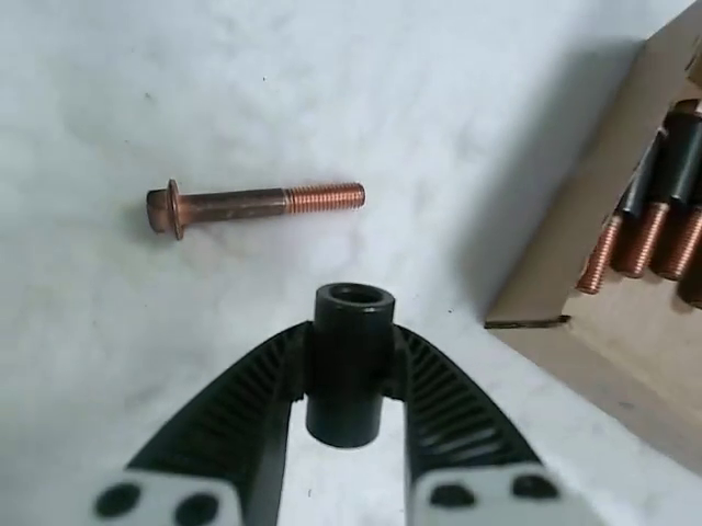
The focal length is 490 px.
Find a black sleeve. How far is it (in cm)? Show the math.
Pixel: (349, 363)
Endpoints: (354, 283), (354, 447)
Apparent size = 447 - 283 = 164 px
Physical size ~ 4.1 cm
Distance from the camera = focal length * physical size / apparent size = 490 * 4.1 / 164 = 12.2 cm
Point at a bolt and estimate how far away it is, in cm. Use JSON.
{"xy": [253, 202], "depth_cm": 17.0}
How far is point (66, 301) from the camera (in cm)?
16.4
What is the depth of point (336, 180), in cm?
18.5
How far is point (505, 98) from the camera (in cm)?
20.1
